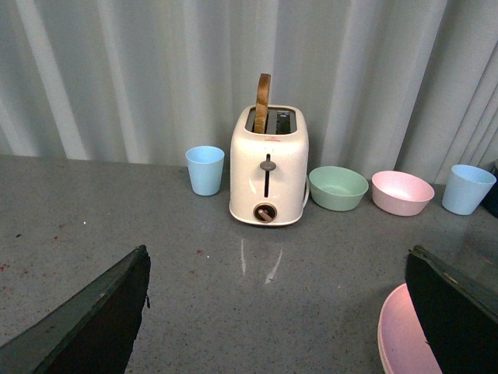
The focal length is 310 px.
Prompt: Does aligning the hand with the pink plate at 397,358 involve moving right? Answer yes or no.
Response: Yes.

Prompt: How far above or below the gripper's pointing line does the pink plate at 397,358 sit in the in-hand camera? A rough figure will do.
Response: Down 271 mm.

Prompt: Where along the depth axis is the pink plate at 397,358, counting from the camera? A rough figure will do.
Response: Approx. 351 mm.

